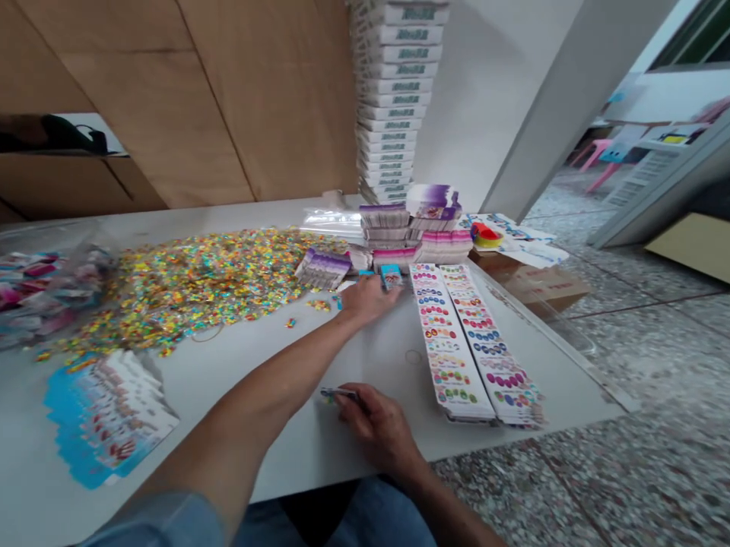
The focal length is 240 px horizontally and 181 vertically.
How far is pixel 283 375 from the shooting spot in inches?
10.29

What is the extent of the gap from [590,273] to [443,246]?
1.84m

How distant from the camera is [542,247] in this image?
3.357 feet

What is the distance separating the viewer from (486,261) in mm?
989

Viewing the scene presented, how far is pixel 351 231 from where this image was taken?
81.2cm

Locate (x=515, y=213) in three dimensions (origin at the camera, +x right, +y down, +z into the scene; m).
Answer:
(0.800, -0.426, 1.366)

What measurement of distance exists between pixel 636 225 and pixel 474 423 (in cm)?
232.3

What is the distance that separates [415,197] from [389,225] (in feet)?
0.34

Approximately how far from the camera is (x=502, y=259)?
1037 mm

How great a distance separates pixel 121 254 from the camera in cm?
68.5

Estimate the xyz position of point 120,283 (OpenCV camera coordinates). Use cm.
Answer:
(-60.1, 3.2, 55.1)

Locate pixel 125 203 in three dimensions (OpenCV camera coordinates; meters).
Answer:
(-1.025, -0.397, 0.968)

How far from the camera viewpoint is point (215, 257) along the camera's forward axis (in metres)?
0.50

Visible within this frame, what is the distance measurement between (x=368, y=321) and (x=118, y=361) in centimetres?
45.0

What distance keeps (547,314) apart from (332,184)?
1121mm

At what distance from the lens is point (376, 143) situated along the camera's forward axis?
27.21 inches

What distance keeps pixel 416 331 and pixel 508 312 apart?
0.713ft

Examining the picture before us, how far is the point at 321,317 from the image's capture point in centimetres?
50.6

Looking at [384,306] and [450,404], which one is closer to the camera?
[450,404]
